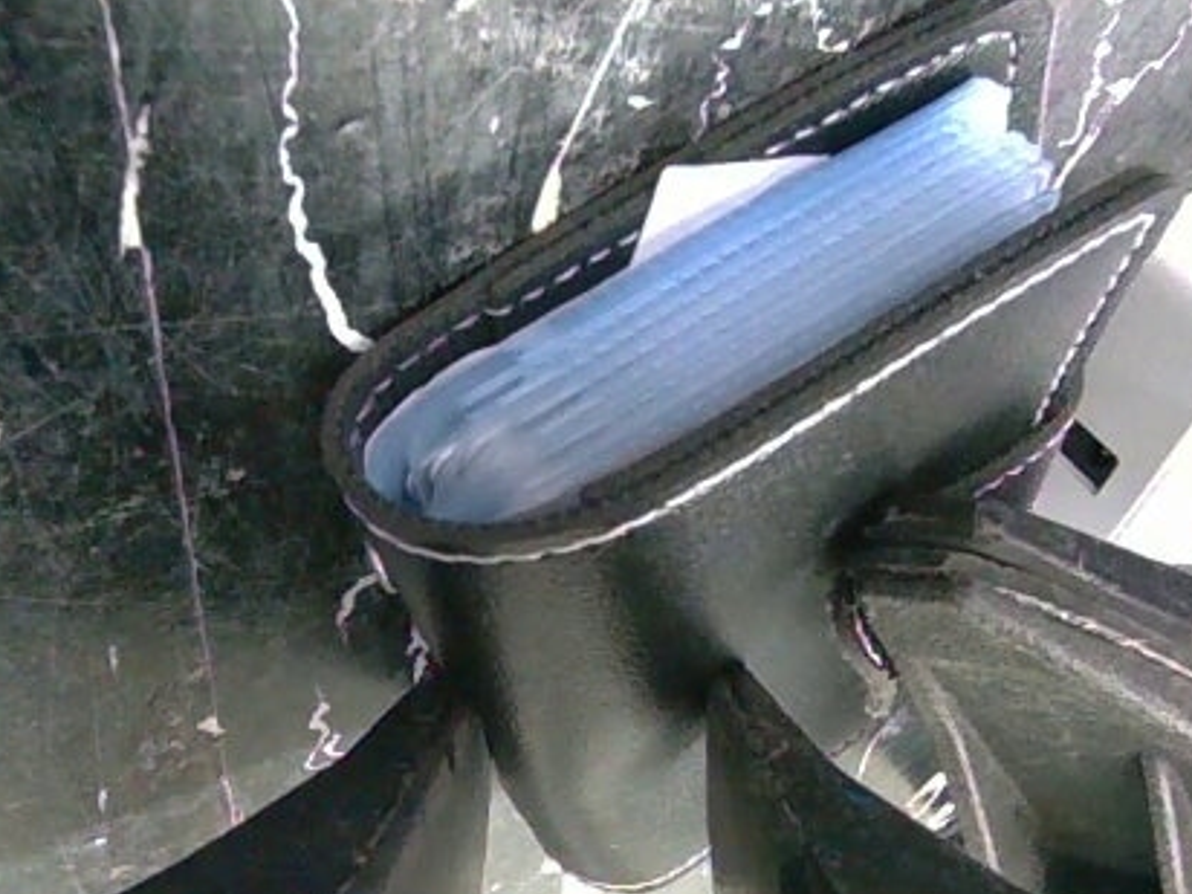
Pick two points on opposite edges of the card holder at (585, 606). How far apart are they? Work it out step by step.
Physical size ≈ 7.9 cm
Edges: (440, 663), (1162, 185)
Apparent size = √((1162 − 440)² + (663 − 185)²) = 866 px
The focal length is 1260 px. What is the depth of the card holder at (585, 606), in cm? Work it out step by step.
Depth = focal length × physical size ÷ apparent size = 1260 × 7.9 ÷ 866 = 11.5 cm
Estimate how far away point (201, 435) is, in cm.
9.6
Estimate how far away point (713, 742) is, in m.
0.130
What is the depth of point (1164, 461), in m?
0.184
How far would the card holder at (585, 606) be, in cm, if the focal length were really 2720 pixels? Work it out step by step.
Depth = focal length × physical size ÷ apparent size = 2720 × 7.9 ÷ 866 = 24.8 cm
